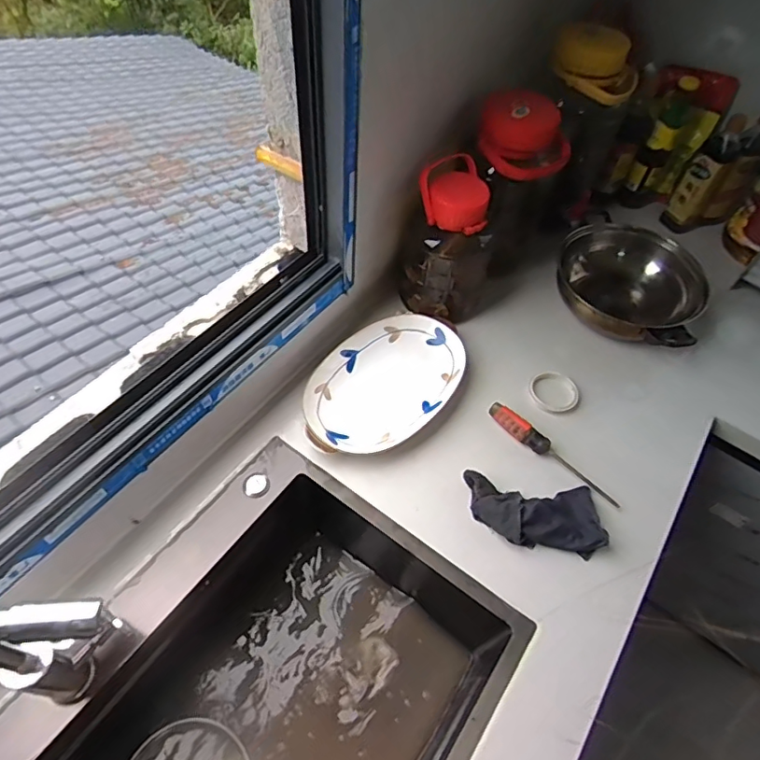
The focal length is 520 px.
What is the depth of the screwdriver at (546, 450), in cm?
79.3
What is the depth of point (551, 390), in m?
0.861
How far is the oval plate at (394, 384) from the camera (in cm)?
85.4
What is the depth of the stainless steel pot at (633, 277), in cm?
98.0
